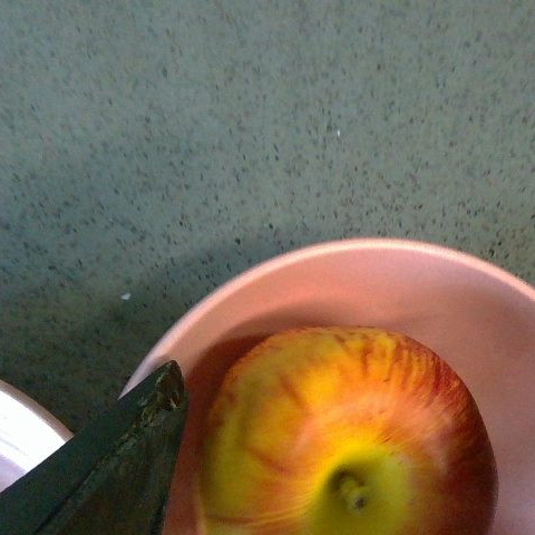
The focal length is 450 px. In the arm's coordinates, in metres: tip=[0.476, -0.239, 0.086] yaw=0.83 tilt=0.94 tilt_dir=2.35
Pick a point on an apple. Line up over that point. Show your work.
Apple: at (343, 431)
Where the gripper would land: (361, 367)
Offset right in the picture ≈ -0.006 m
Offset up in the picture ≈ -0.015 m
Picture right, in the arm's axes = (cos(yaw), sin(yaw)) = (cos(0.83), sin(0.83)) = (0.675, 0.738)
Picture up, in the arm's axes = (-sin(yaw), cos(yaw)) = (-0.738, 0.675)
Move = offset right * picture right + offset up * picture up = -0.006 * (0.675, 0.738) + (-0.015) * (-0.738, 0.675) = (0.007, -0.015) m
Target = tip + move = (0.476, -0.239) + (0.007, -0.015) = (0.483, -0.254) m
Length of the move = sqrt(0.007^2 + (-0.015)^2) = 0.017 m
Lined up already (within 0.02 m)? 0.017 < 0.02, so yes
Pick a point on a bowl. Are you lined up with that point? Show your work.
Bowl: at (497, 331)
Where the gripper would land: (361, 367)
Offset right in the picture ≈ 0.040 m
Offset up in the picture ≈ 0.014 m
Picture right, in the arm's axes = (cos(yaw), sin(yaw)) = (cos(0.83), sin(0.83)) = (0.675, 0.738)
Picture up, in the arm's axes = (-sin(yaw), cos(yaw)) = (-0.738, 0.675)
Move = offset right * picture right + offset up * picture up = 0.040 * (0.675, 0.738) + 0.014 * (-0.738, 0.675) = (0.017, 0.039) m
Target = tip + move = (0.476, -0.239) + (0.017, 0.039) = (0.493, -0.200) m
Length of the move = sqrt(0.017^2 + 0.039^2) = 0.043 m
Lined up (within 0.02 m)? 0.043 >= 0.02, so no
